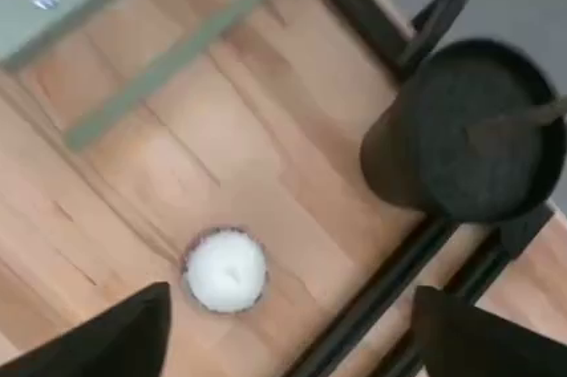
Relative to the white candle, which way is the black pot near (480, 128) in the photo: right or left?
Right.
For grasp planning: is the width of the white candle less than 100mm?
Yep.
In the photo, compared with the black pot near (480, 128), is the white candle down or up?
Down.
